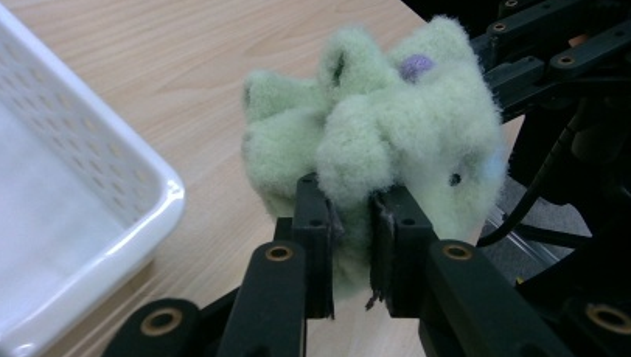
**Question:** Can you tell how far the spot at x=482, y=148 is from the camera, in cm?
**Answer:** Roughly 8.3 centimetres

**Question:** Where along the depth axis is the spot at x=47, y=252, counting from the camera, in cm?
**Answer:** Roughly 16.6 centimetres

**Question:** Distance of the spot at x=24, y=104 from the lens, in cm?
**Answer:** Roughly 16.8 centimetres

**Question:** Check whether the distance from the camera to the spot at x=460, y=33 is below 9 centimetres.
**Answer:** No

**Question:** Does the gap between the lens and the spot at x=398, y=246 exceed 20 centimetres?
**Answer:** No

